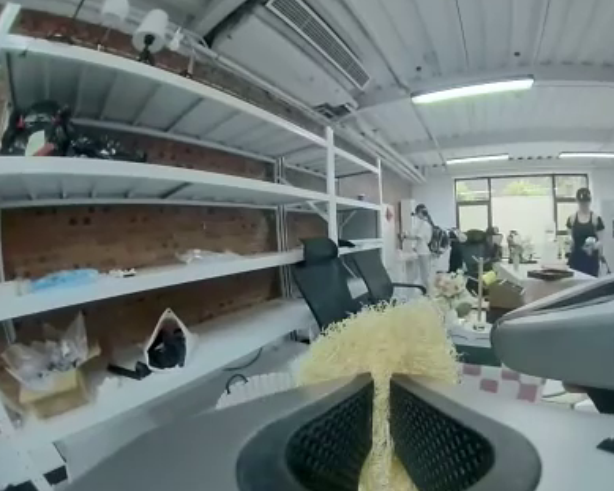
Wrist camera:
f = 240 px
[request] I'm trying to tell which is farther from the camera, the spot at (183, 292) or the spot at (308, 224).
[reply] The spot at (308, 224) is deeper.
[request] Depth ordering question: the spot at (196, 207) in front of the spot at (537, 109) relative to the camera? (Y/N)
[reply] Y
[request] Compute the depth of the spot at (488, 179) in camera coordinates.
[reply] It's about 15 ft away.
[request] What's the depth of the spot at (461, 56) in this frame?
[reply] I'd estimate 6 ft.
